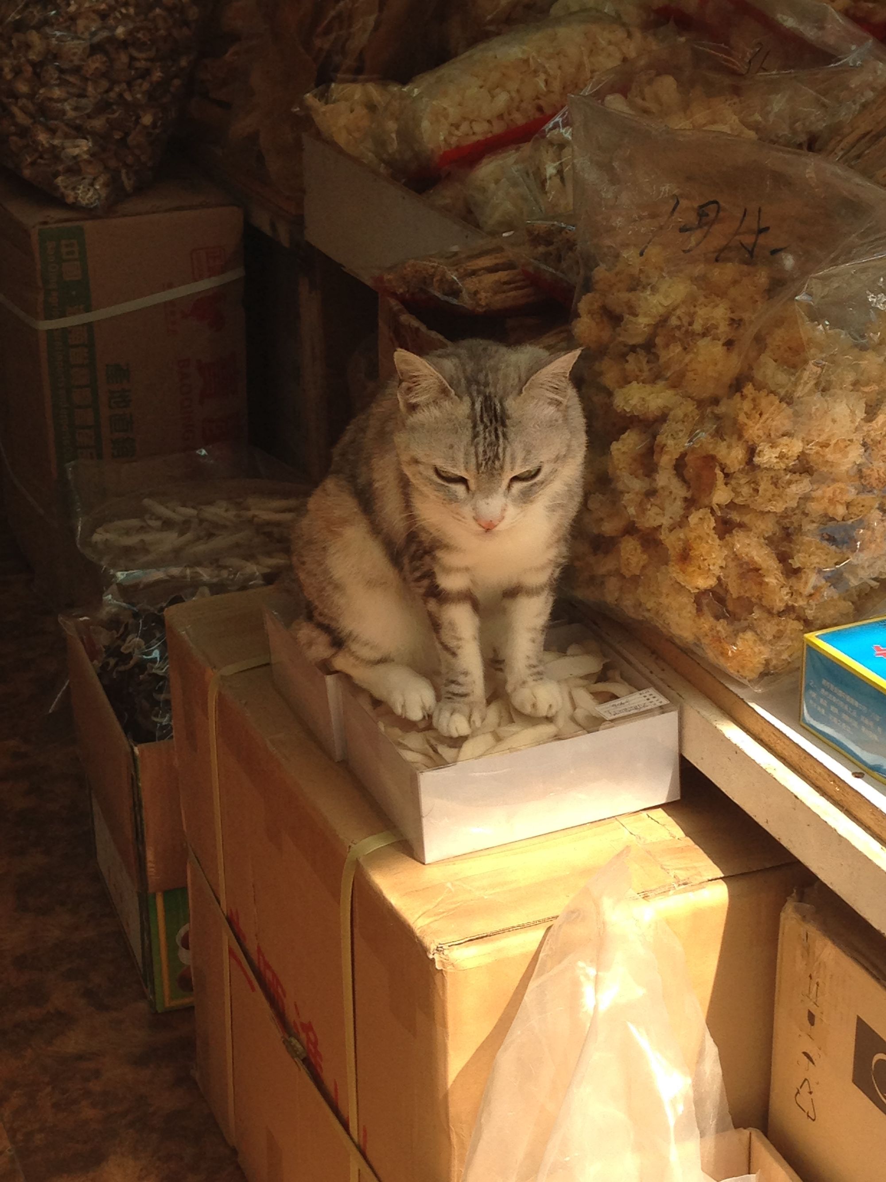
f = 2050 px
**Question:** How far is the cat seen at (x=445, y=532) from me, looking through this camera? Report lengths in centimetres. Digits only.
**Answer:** 163.1

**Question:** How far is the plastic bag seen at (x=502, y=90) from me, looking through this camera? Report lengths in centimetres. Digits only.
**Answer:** 200.4

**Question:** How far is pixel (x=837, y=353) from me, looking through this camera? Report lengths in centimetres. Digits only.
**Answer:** 151.6

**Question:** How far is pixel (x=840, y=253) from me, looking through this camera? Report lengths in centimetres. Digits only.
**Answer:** 155.0

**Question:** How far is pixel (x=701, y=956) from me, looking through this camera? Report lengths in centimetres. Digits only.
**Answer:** 158.3

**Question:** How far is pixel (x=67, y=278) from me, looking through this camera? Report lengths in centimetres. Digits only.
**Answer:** 264.3

